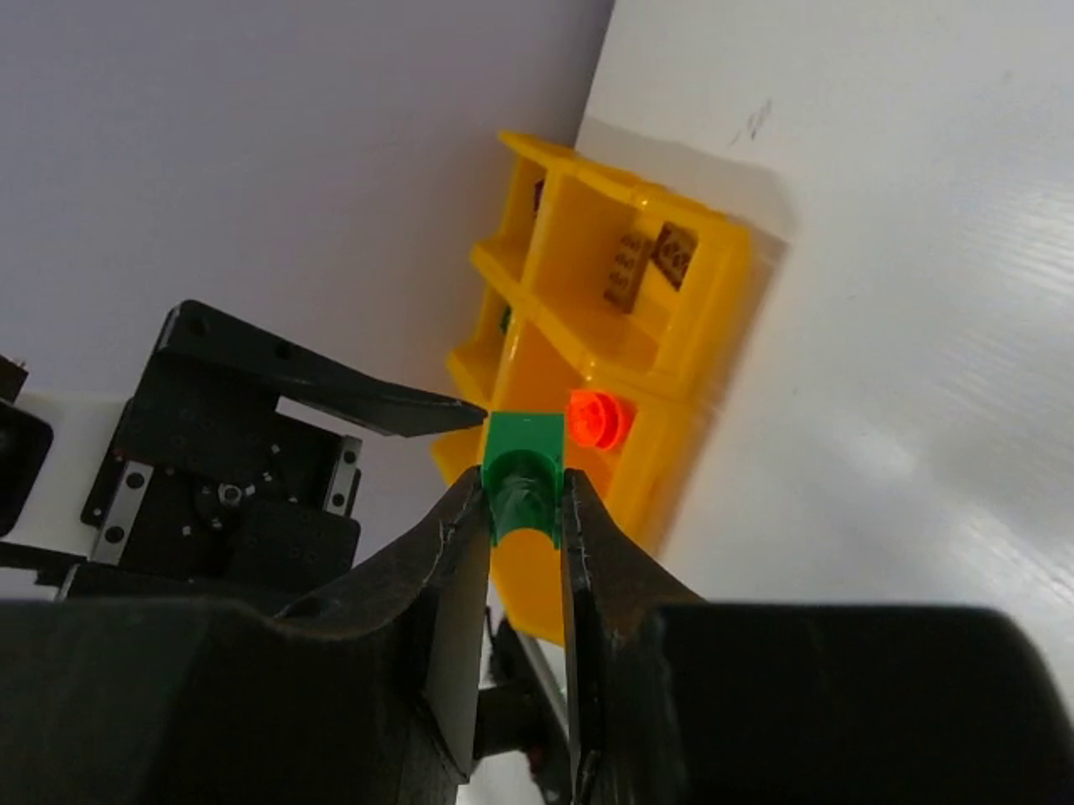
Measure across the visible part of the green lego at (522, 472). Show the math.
True size ~ 2.4 cm
Endpoints: (522, 413), (522, 527)
Size in the image = 527 - 413 = 114 px
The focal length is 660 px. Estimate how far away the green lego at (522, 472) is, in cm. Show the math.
Distance = focal length * true size / size in the image = 660 * 2.4 / 114 = 13.9 cm
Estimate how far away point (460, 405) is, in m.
0.240
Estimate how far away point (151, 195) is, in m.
0.574
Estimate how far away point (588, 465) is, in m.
0.563
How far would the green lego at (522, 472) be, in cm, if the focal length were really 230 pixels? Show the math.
Distance = focal length * true size / size in the image = 230 * 2.4 / 114 = 4.8 cm
